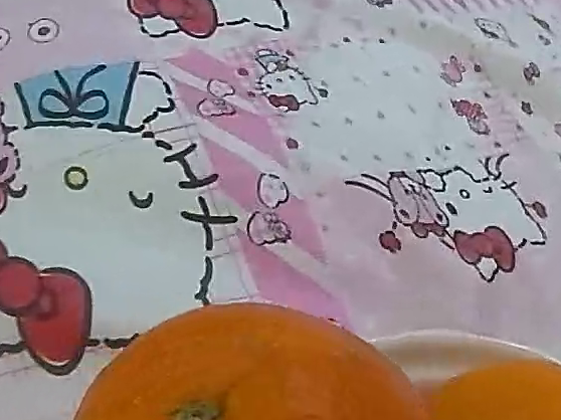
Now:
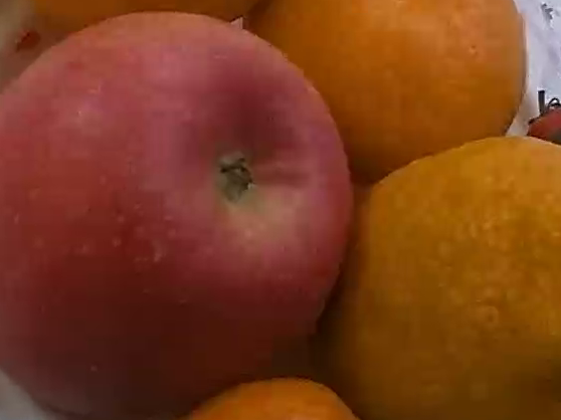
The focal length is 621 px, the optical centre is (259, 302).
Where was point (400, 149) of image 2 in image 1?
out of view
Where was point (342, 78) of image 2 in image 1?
out of view
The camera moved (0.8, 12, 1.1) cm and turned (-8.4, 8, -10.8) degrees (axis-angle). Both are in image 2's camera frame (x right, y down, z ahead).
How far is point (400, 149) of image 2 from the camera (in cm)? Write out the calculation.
In image 1: out of view, so can't triangulate
Depth by eye ≈ 13.9 cm
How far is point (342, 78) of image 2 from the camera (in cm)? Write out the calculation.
In image 1: out of view, so can't triangulate
Depth by eye ≈ 13.3 cm
